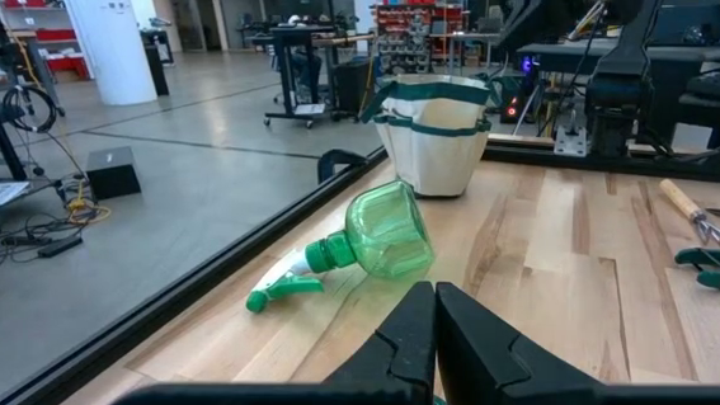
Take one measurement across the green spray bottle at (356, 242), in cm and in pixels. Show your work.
Actual size ~ 15.4 cm
Opposite edges: (267, 272), (421, 221)
Size in the image = sqrt((421 - 267)**2 + (272 - 221)**2) = 162 px
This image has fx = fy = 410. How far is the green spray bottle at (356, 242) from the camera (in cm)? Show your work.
Depth = focal length * actual size / size in the image = 410 * 15.4 / 162 = 39.0 cm
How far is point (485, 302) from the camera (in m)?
0.36
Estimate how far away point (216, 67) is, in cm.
630.6
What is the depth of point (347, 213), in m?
0.38
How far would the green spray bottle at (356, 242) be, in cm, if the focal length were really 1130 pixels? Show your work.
Depth = focal length * actual size / size in the image = 1130 * 15.4 / 162 = 107.4 cm
